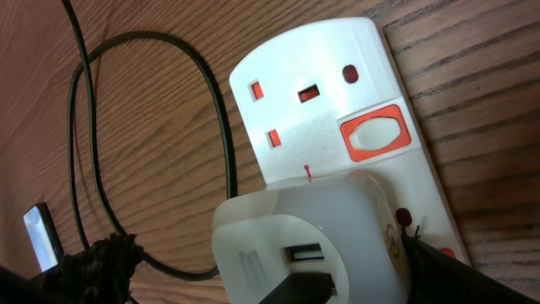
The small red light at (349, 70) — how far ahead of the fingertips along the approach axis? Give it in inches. Still 1.2 in.
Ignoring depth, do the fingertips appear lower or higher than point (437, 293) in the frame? In the frame, the fingertips appear higher than point (437, 293).
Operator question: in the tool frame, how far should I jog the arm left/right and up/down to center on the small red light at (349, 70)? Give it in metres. Shift 0.030 m right and 0.057 m up.
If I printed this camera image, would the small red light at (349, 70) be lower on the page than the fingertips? No.
